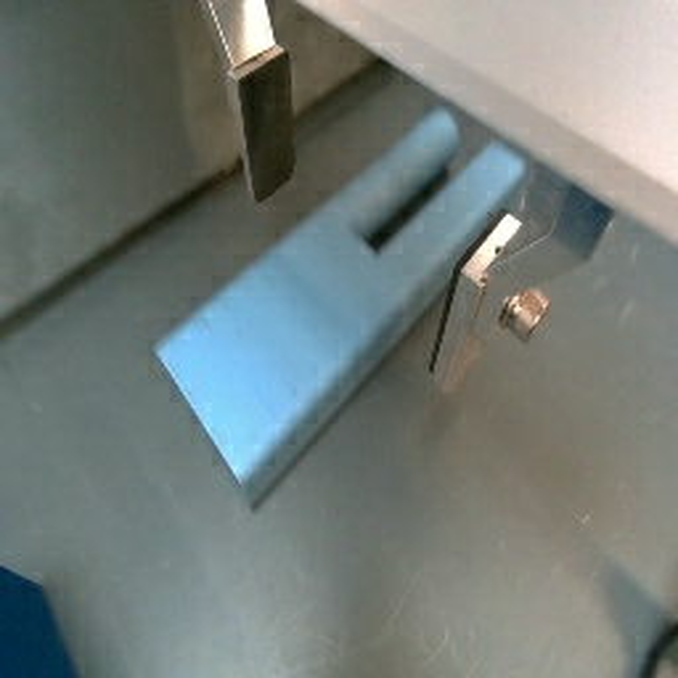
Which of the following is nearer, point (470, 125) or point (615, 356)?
point (615, 356)

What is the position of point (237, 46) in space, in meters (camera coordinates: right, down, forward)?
(-0.028, -0.065, 0.122)

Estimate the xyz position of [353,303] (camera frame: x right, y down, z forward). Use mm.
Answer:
(8, -9, 142)

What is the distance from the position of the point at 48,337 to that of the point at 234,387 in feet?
0.30

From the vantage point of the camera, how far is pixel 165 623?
0.12 m

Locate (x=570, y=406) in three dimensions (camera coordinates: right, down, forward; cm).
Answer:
(8.4, 1.8, 14.3)

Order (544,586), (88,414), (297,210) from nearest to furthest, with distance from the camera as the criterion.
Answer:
(544,586) < (88,414) < (297,210)

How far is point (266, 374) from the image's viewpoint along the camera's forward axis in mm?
129

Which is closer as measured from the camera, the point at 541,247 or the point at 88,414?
the point at 541,247

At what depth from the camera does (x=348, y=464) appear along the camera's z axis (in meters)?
0.14

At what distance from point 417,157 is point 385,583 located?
130mm

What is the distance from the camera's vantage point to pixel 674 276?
16.9cm

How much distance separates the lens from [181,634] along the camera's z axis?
11.5cm

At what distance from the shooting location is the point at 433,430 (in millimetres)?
141

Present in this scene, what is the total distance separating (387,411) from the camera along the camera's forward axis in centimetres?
14.5

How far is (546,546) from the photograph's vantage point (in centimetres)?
12.2

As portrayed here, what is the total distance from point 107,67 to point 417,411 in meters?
0.16

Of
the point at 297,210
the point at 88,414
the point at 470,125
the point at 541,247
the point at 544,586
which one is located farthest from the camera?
the point at 470,125

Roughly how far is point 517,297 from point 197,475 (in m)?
0.11

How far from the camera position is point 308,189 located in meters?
0.20

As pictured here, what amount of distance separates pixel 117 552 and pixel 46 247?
9.8 cm

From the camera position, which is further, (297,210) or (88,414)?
(297,210)

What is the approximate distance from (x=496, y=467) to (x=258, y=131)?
114 millimetres
